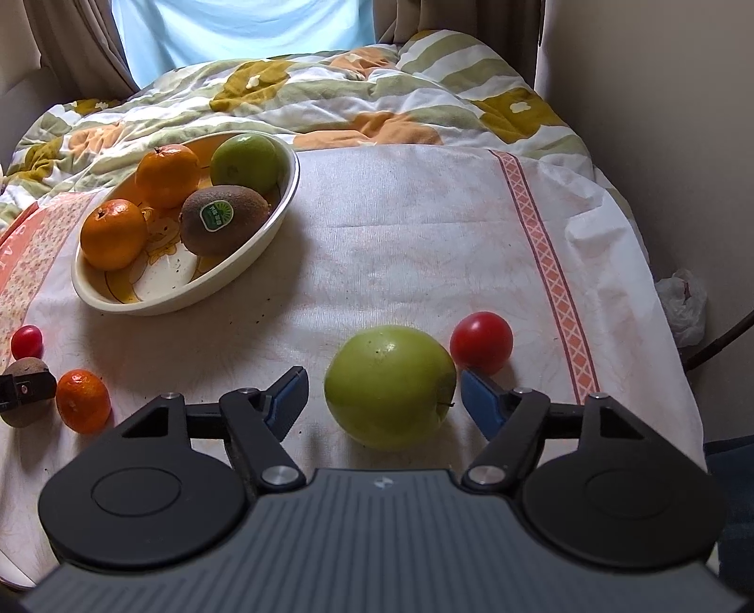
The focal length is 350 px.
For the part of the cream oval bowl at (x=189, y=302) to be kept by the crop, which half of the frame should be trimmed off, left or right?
right
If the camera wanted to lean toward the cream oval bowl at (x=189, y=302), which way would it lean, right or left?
left
